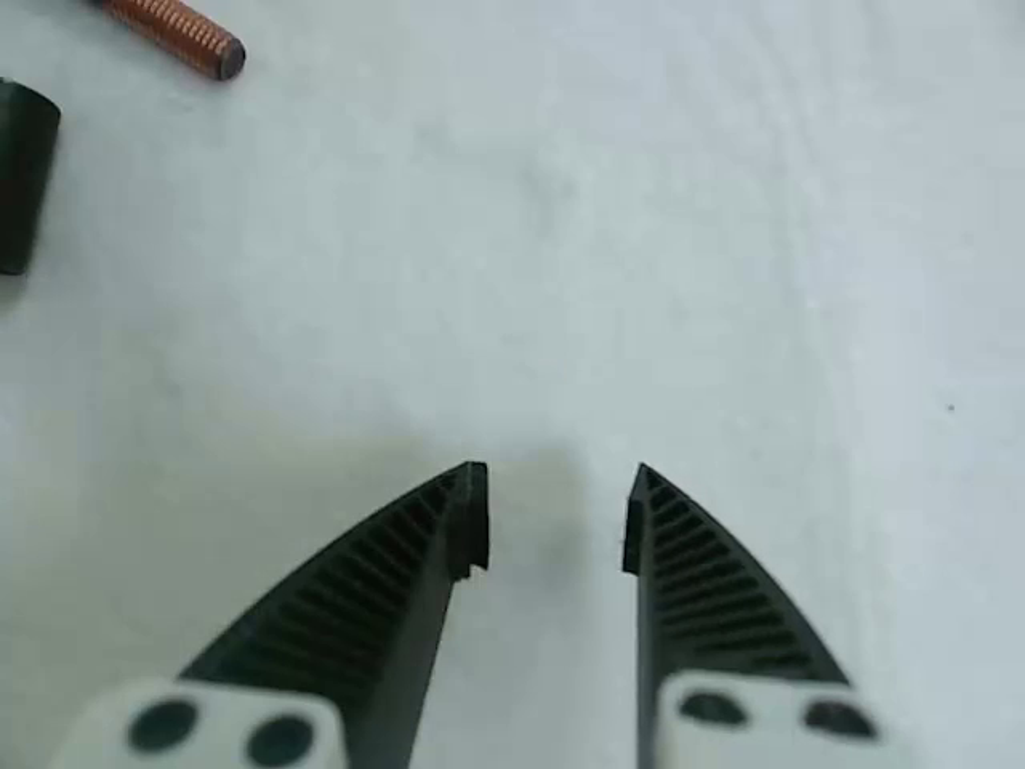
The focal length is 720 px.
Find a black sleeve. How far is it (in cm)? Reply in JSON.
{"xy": [24, 175], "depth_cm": 14.2}
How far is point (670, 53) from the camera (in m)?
0.151
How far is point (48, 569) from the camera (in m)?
0.139
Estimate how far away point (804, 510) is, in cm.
14.1
